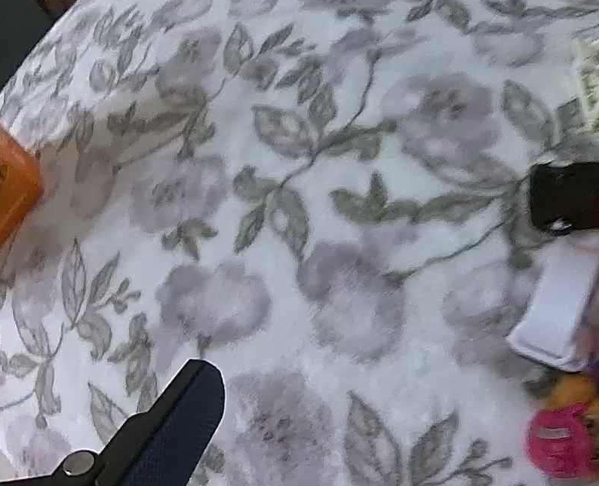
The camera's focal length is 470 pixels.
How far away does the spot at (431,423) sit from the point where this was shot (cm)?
18.8 cm.
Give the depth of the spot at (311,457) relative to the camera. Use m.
Maybe 0.198 m.
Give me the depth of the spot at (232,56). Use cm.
I'd estimate 32.7 cm.
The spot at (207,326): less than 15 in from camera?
Yes
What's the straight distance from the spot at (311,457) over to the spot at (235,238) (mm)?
roughly 123 mm
